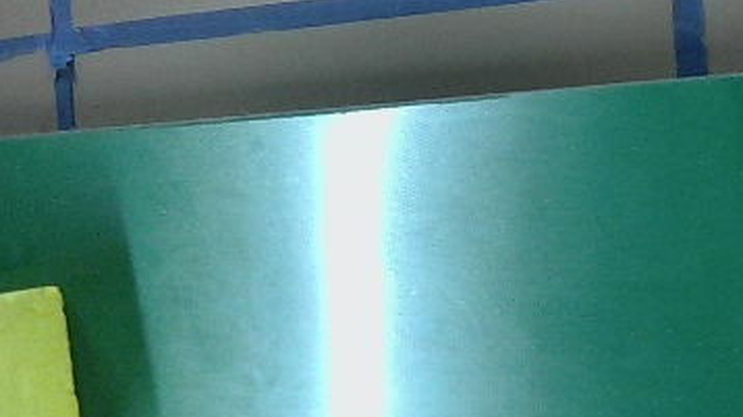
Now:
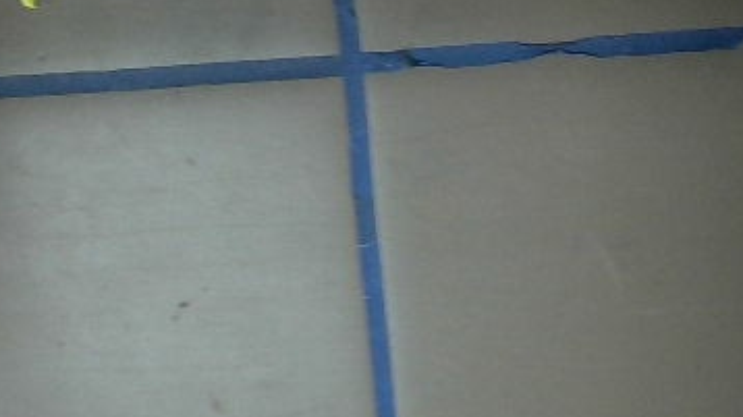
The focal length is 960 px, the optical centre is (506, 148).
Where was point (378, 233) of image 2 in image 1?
out of view
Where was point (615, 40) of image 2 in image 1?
out of view
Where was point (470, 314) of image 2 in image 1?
out of view
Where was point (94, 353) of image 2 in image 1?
out of view
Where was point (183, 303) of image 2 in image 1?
out of view
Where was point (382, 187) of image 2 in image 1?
out of view
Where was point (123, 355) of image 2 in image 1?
out of view
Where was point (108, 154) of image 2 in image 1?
out of view
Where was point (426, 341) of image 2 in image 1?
out of view
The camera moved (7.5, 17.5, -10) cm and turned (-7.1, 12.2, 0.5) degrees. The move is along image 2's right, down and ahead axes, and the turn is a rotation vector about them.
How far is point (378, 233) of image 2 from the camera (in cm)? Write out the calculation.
Same point in image 1: out of view, so can't triangulate
Depth: about 45.3 cm
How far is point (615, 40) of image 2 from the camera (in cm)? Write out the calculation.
Same point in image 1: out of view, so can't triangulate
Depth: about 43.1 cm
